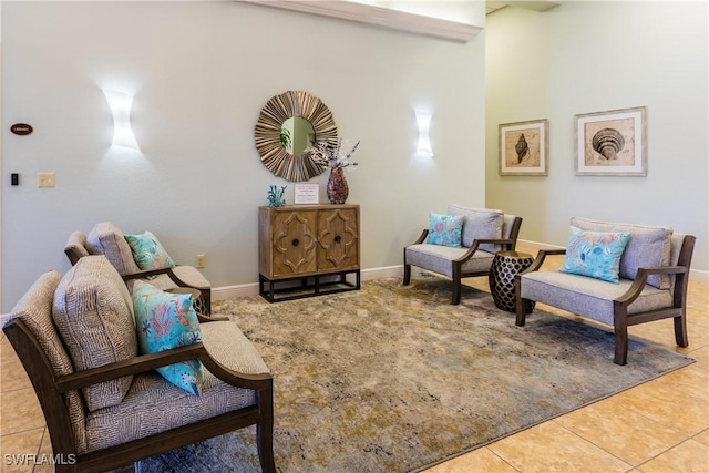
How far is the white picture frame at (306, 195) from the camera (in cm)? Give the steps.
Endpoints: (294, 193), (319, 193)
True span ≈ 27.1 cm
Apparent span = 319 - 294 = 25 px
Focal length ≈ 440 px
Distance = focal length · true span / apparent span = 440 · 27.1 / 25 = 477.0 cm
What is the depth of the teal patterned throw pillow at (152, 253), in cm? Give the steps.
Endpoints: (125, 235), (174, 266)
True span ≈ 45.4 cm
Apparent span = √((174 - 125)² + (266 - 235)²) = 58 px
Distance = focal length · true span / apparent span = 440 · 45.4 / 58 = 344.4 cm
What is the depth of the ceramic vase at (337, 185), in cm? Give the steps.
Endpoints: (337, 166), (337, 204)
True span ≈ 40.4 cm
Apparent span = 204 - 166 = 38 px
Distance = focal length · true span / apparent span = 440 · 40.4 / 38 = 467.8 cm
